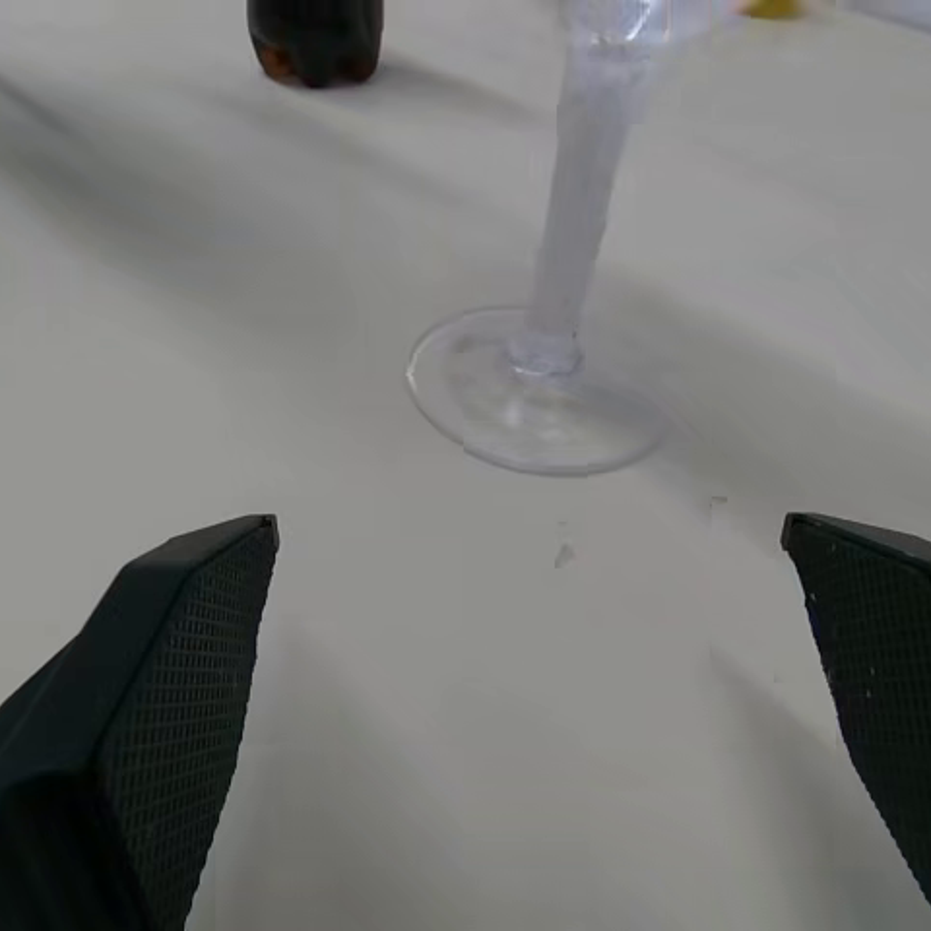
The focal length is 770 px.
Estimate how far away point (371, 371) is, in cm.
22.3
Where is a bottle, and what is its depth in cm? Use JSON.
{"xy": [319, 43], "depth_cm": 35.1}
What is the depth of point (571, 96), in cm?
14.5
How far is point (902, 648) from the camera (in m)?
0.076
